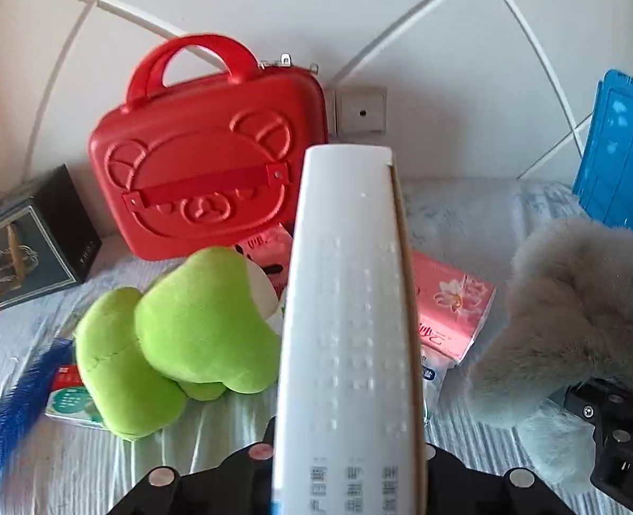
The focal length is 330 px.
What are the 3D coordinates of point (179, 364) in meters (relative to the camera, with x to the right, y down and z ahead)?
(-0.106, 0.078, 0.225)

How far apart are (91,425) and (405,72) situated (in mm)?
647

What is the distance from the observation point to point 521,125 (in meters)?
0.53

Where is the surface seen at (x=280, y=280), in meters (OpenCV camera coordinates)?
(-0.037, 0.024, 0.339)

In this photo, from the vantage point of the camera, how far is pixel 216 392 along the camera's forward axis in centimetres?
27.5

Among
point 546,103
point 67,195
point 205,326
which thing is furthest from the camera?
point 546,103

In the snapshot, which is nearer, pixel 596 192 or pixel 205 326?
pixel 205 326

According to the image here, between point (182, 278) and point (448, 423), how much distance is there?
0.864 feet

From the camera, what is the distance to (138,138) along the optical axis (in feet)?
1.02

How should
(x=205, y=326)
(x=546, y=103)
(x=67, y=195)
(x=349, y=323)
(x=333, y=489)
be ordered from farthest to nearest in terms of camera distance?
(x=546, y=103) > (x=67, y=195) > (x=205, y=326) > (x=349, y=323) > (x=333, y=489)

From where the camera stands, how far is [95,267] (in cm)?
47.7

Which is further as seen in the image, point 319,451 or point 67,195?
point 67,195

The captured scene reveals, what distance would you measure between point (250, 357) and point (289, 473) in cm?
18.6

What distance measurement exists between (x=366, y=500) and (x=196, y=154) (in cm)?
35.8

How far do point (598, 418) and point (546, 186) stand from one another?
67.8 centimetres

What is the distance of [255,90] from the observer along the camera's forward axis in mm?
306

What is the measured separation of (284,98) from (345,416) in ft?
1.04

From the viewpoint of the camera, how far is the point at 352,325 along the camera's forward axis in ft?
0.27

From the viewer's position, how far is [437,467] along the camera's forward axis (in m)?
0.07

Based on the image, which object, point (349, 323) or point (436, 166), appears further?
point (436, 166)

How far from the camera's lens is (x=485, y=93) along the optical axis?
0.48 meters

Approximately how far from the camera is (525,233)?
45.4 centimetres

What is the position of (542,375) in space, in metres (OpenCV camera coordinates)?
(0.104, 0.051, 0.116)
